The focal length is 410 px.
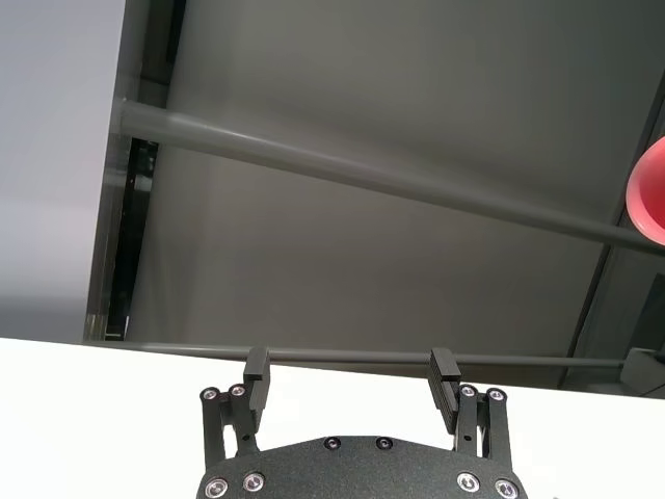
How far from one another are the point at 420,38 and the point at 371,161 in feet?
0.91

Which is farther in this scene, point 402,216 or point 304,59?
point 402,216

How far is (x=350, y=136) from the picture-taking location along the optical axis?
0.87 meters

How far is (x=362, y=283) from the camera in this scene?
0.97m

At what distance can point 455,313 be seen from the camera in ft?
3.60

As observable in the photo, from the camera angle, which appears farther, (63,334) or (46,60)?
(63,334)

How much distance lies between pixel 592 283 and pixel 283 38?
114.6 centimetres

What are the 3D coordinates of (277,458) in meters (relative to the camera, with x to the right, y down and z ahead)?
(-0.013, 0.055, 0.105)

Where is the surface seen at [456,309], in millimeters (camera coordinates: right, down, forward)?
(343, 163, 1094)

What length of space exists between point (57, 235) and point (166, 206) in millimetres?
388

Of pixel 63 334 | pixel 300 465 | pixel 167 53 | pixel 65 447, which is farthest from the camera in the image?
pixel 167 53

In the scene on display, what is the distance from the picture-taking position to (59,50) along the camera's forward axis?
1.205 ft

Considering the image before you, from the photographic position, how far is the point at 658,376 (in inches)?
40.31

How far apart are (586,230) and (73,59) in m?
0.99

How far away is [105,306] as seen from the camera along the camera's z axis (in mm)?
714

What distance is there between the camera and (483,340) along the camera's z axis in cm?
116.2

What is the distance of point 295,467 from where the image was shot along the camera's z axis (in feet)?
0.34

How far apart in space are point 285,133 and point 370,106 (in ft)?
0.64

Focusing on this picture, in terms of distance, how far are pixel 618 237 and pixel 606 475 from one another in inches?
30.24

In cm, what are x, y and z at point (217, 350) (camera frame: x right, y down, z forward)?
(-18.7, 17.1, 68.1)

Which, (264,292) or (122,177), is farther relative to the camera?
(264,292)

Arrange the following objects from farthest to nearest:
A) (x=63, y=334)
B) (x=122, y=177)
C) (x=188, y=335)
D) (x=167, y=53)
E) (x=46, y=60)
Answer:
(x=188, y=335) > (x=167, y=53) > (x=122, y=177) > (x=63, y=334) > (x=46, y=60)

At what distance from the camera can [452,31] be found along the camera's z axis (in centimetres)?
88.6
